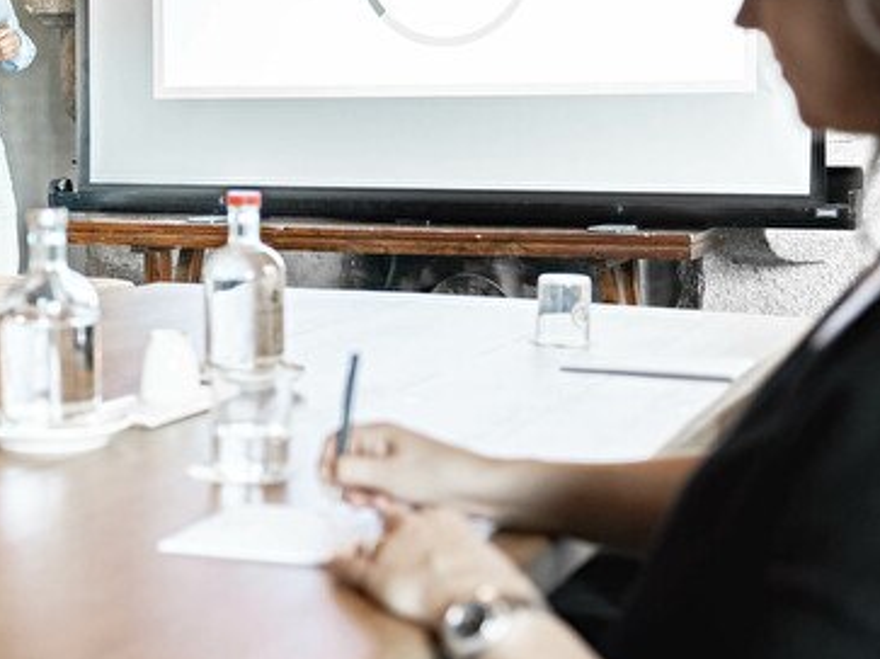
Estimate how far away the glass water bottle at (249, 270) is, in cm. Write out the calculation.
Endpoints: (244, 189), (244, 370)
Real span ≈ 19.1 cm
Span in pixels = 370 - 189 = 181 px
Focal length ≈ 1620 px
Distance = focal length × real span / span in pixels = 1620 × 19.1 / 181 = 171.0 cm
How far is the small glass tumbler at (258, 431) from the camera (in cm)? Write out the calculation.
Endpoints: (253, 368), (253, 486)
Real span ≈ 9.4 cm
Span in pixels = 486 - 368 = 118 px
Distance = focal length × real span / span in pixels = 1620 × 9.4 / 118 = 129.1 cm
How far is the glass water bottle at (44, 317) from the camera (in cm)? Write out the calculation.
Endpoints: (50, 208), (49, 427)
Real span ≈ 19.2 cm
Span in pixels = √((50 - 49)² + (427 - 208)²) = 219 px
Distance = focal length × real span / span in pixels = 1620 × 19.2 / 219 = 142.0 cm
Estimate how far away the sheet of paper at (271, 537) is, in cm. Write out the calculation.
Endpoints: (159, 541), (382, 533)
Real span ≈ 15.3 cm
Span in pixels = √((382 - 159)² + (541 - 533)²) = 223 px
Distance = focal length × real span / span in pixels = 1620 × 15.3 / 223 = 111.1 cm
